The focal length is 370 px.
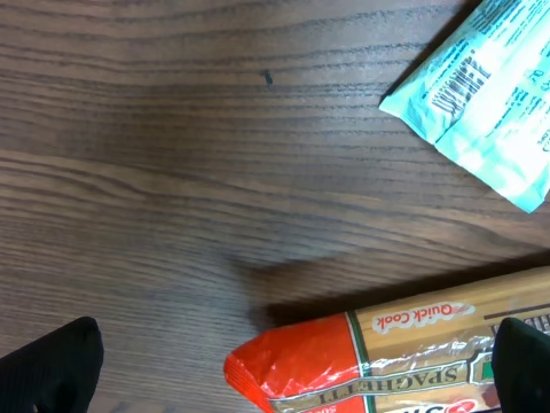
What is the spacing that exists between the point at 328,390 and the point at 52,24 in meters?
0.22

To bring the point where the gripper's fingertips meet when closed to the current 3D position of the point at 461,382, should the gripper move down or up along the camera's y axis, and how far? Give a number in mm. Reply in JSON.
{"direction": "down", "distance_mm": 56}

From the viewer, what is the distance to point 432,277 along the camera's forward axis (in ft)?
0.70

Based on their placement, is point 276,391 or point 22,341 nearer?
point 276,391

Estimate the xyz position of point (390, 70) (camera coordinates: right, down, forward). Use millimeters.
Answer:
(56, -66, 178)

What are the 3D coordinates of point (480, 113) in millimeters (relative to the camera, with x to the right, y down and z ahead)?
(90, -41, 158)

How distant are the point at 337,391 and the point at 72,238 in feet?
0.55

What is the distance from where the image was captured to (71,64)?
0.607 feet

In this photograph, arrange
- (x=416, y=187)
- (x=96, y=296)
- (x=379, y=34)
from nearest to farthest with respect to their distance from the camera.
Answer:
(x=379, y=34) < (x=416, y=187) < (x=96, y=296)

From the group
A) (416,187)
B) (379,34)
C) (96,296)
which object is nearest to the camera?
(379,34)

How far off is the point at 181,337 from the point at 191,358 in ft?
0.05

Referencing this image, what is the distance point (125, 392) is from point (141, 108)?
0.19 meters

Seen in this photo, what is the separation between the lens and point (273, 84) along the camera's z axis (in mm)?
183

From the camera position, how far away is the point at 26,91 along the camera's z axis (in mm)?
190

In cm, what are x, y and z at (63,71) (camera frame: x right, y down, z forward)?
(-10.4, -6.6, 18.6)

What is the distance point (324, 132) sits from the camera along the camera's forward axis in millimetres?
189

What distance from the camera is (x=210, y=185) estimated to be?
20.1cm

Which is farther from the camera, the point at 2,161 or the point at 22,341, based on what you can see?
the point at 22,341

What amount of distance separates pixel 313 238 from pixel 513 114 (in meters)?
0.11

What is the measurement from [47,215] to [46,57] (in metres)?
0.08

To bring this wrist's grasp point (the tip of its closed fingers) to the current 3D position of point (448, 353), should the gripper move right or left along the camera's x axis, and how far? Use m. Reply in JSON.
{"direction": "right", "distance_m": 0.082}

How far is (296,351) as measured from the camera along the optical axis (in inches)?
7.24

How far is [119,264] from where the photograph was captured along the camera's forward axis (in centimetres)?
21.9

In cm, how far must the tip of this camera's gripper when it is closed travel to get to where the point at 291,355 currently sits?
9.6

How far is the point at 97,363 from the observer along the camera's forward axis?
0.09m

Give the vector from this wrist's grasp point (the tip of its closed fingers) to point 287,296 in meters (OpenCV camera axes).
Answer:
(0.004, 0.019, 0.125)

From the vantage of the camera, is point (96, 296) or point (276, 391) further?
point (96, 296)
